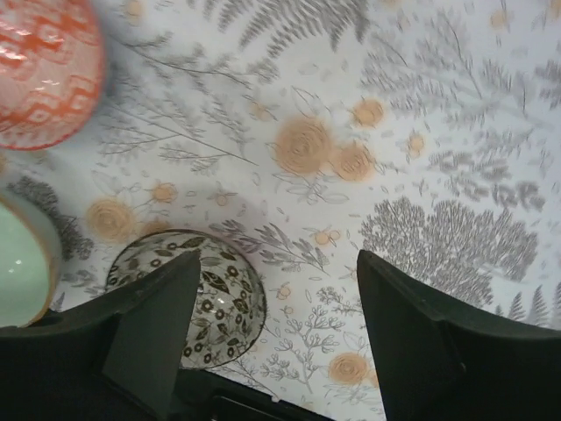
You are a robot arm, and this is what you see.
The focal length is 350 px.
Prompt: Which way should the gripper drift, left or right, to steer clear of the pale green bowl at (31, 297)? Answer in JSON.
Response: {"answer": "right"}

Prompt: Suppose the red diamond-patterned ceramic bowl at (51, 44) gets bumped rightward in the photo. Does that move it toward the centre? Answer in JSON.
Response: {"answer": "yes"}

